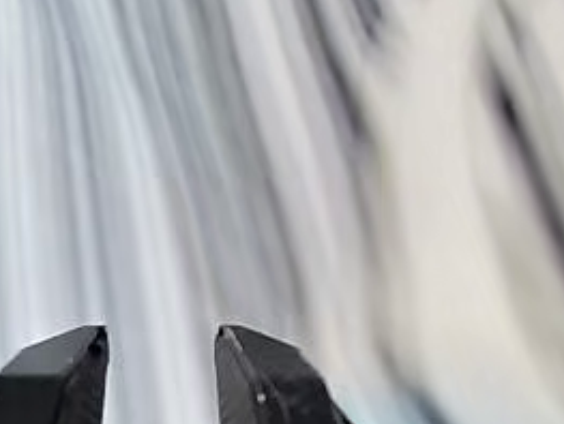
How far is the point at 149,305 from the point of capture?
0.483ft

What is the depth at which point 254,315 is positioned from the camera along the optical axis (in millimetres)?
134

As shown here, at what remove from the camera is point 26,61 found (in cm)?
20.6

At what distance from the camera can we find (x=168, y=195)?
0.516ft

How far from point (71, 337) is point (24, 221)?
0.345 ft

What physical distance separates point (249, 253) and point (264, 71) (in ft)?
0.15

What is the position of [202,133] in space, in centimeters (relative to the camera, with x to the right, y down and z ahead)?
(-1.9, -1.9, 16.0)

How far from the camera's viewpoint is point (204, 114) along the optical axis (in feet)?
0.53

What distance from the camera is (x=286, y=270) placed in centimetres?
13.4

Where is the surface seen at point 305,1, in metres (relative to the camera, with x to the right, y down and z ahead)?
(0.004, -0.047, 0.161)

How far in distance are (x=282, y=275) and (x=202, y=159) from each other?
3.9cm

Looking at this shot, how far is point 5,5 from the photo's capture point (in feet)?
0.73

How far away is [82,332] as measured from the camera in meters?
0.09

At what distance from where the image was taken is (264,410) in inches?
2.71

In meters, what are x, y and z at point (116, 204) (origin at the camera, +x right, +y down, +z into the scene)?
(-0.042, -0.002, 0.165)
